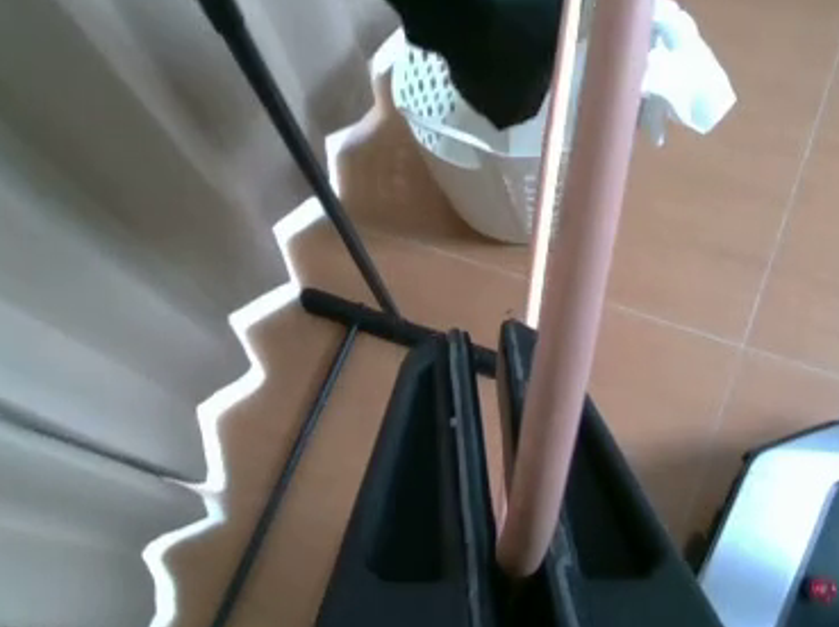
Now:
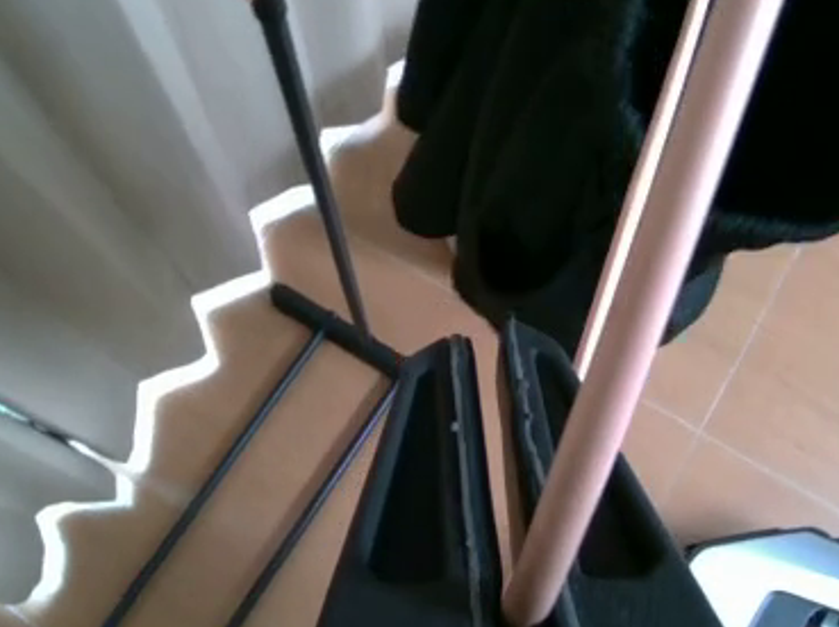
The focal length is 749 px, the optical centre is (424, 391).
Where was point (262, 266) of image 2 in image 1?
[290, 276]
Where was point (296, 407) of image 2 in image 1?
[348, 402]
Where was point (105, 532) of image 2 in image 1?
[203, 552]
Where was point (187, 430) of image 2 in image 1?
[250, 442]
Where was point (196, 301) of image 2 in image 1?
[233, 319]
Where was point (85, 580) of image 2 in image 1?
[192, 602]
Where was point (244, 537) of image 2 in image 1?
[323, 533]
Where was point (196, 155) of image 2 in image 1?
[205, 183]
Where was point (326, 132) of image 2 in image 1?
[329, 139]
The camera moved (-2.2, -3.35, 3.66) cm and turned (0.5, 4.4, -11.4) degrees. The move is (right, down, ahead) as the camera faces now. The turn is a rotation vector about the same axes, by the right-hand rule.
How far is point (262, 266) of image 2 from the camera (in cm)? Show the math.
Same point in image 1: (290, 276)
Lens distortion: small
With the camera's turn undone = (290, 276) rotated by (-0.5, -4.4, 11.4) degrees = (256, 251)
Parallax in y = 251 - 266 = -15 px
Pixels from centre = 251 - 391 = -140 px
Depth = (focal length * move down - pixels from centre * move ahead) / parallax = (749 * (-3.35) - (-140) * 3.66) / (-15) = (-2509.15 - (-512.4)) / (-15) = -1996.75 / (-15) = 133.1 cm
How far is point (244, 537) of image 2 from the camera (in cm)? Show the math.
Same point in image 1: (323, 533)
Lens distortion: small
With the camera's turn undone = (323, 533) rotated by (-0.5, -4.4, 11.4) degrees = (237, 513)
Parallax in y = 513 - 537 = -24 px
Pixels from centre = 513 - 391 = 122 px
Depth = (focal length * move down - pixels from centre * move ahead) / parallax = (749 * (-3.35) - 122 * 3.66) / (-24) = (-2509.15 - 446.52) / (-24) = -2955.67 / (-24) = 123.2 cm
